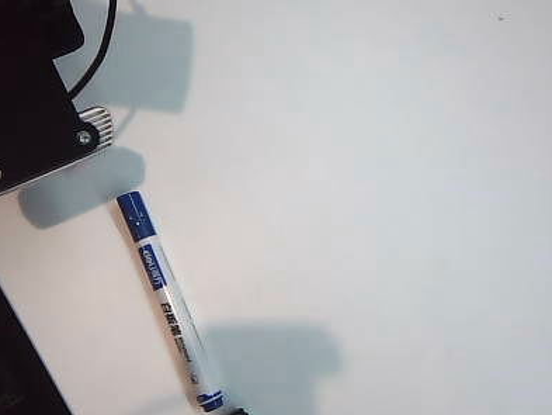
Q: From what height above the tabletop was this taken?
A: About 416 millimetres.
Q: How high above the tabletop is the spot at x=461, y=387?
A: About 0 millimetres.
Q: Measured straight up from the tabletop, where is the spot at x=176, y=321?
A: About 15 millimetres.
